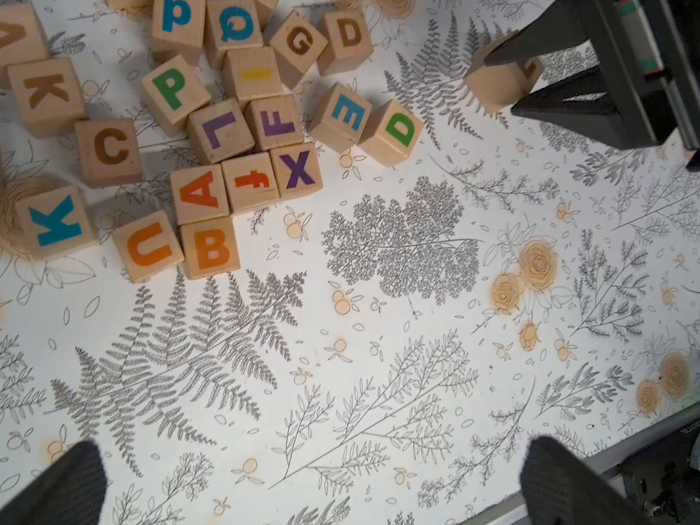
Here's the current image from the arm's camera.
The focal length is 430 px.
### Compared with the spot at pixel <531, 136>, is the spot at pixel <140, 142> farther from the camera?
no

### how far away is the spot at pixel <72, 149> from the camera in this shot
23.5 centimeters

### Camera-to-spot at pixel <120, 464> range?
25.0 centimeters

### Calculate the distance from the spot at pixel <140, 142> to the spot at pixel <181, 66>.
5.2 centimeters

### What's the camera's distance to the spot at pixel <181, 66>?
23.3 centimeters

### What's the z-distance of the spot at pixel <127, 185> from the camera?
24.8 centimeters

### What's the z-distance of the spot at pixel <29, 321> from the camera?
22.9 centimeters

